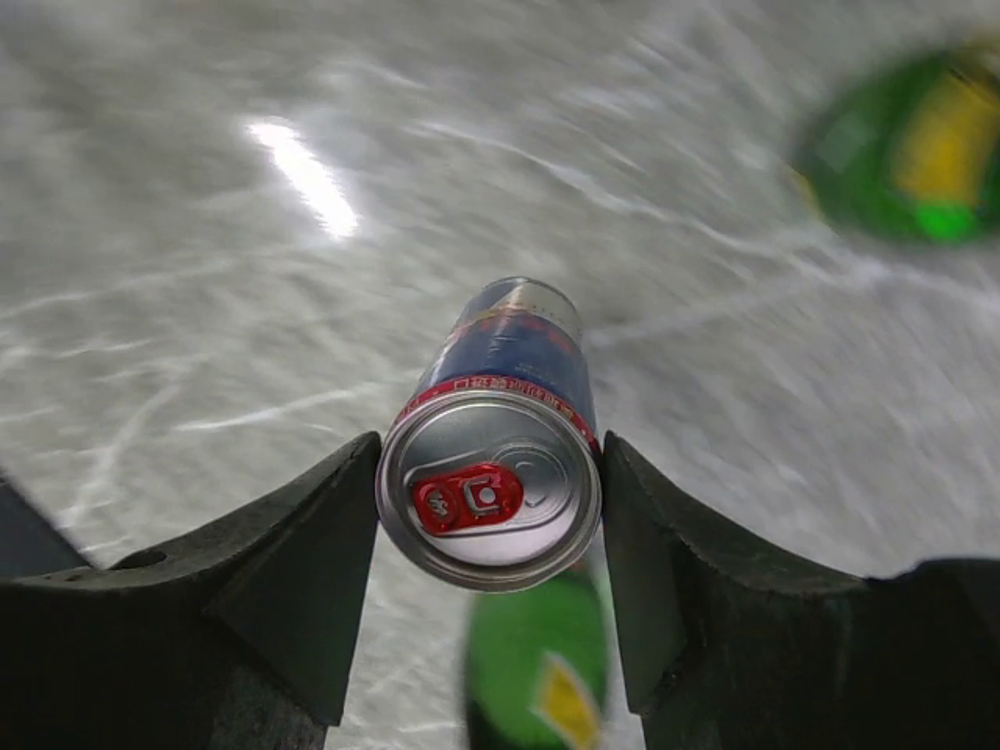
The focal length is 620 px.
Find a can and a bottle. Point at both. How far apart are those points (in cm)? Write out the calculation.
Can: at (488, 480), depth ≈ 13.5 cm
Bottle: at (536, 644), depth ≈ 24.5 cm
Gap in the image plane ≈ 8.7 cm
Depth gap = 24.5 − 13.5 = 11.0 cm
Total distance = √(gap in the image plane² + depth gap²) = √(8.7² + 11.0²) = 14.0 cm
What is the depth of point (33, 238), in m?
0.302
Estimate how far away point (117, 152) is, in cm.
28.6
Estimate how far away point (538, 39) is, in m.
0.259
